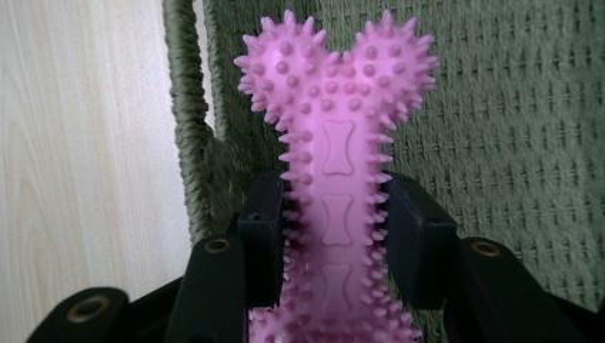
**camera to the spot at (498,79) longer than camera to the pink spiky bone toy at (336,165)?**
yes

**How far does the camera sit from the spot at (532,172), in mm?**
209 mm

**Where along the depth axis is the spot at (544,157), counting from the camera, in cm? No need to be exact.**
21 cm

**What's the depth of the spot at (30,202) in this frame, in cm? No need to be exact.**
23 cm

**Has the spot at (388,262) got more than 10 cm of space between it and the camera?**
no

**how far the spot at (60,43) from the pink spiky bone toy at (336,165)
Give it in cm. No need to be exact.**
25 cm

